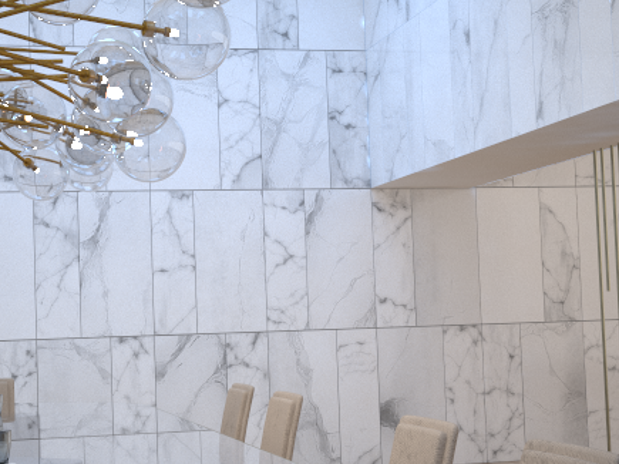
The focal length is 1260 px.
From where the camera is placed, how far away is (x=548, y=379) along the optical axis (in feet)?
38.4

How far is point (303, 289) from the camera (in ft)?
36.6

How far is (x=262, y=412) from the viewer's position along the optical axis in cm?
1097

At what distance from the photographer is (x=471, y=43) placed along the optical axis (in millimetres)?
9134

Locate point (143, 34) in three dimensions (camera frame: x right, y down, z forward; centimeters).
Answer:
(-52, -61, 391)

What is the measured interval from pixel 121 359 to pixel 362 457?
2.31 metres

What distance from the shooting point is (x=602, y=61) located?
7.32 meters

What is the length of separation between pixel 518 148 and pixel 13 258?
430cm

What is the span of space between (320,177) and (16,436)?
5.82 meters

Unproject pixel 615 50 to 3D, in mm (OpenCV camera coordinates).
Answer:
(1705, -1012, 7172)

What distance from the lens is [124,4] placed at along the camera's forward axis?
35.8 ft

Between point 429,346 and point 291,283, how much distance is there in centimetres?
140

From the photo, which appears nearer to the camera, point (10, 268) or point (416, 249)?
point (10, 268)

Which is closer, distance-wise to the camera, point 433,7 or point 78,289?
point 433,7

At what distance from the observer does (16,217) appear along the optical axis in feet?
34.6

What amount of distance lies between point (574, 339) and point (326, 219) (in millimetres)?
2597

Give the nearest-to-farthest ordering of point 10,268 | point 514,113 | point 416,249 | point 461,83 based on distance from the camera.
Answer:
point 514,113 → point 461,83 → point 10,268 → point 416,249

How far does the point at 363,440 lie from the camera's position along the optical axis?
11.2 m

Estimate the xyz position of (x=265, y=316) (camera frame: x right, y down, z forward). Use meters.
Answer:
(-0.39, 0.74, 11.04)

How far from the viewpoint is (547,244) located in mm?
11798

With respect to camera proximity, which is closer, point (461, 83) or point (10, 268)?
point (461, 83)

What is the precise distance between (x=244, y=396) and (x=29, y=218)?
14.7 ft

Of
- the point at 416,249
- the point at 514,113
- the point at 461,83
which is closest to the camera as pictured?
the point at 514,113
